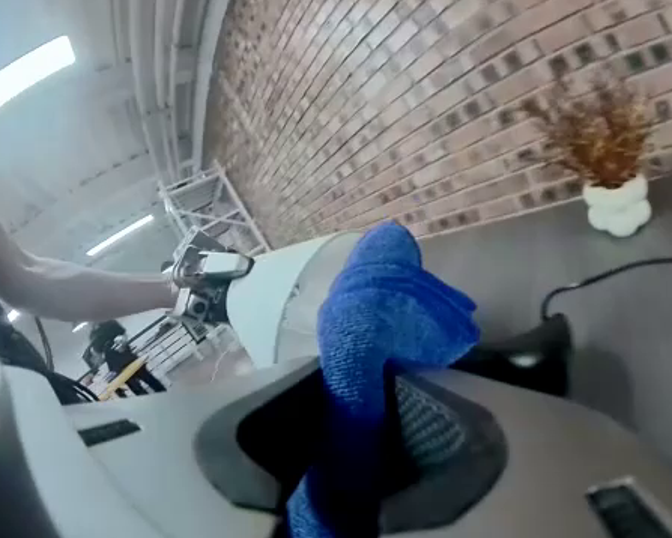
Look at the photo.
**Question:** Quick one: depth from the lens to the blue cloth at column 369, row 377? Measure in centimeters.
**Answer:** roughly 9.4 centimetres

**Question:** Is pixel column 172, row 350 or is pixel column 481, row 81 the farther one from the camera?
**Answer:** pixel column 172, row 350

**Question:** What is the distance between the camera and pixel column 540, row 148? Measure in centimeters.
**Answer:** roughly 40.5 centimetres

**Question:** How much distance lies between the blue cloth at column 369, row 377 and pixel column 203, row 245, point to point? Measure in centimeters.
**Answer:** roughly 34.7 centimetres

